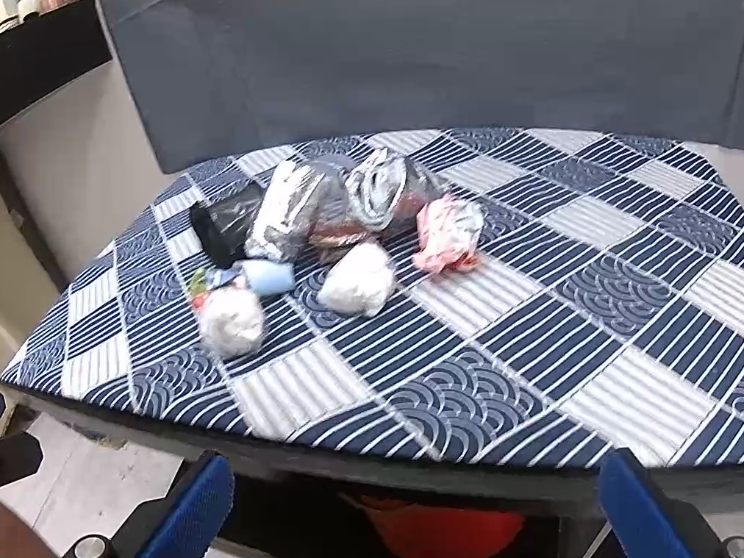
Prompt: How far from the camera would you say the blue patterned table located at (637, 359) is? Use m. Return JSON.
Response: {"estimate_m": 0.265}

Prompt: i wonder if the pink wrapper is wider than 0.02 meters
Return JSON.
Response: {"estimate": true}

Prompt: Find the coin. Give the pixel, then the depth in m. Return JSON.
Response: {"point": null, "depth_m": null}

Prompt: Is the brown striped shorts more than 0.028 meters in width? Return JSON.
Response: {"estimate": null}

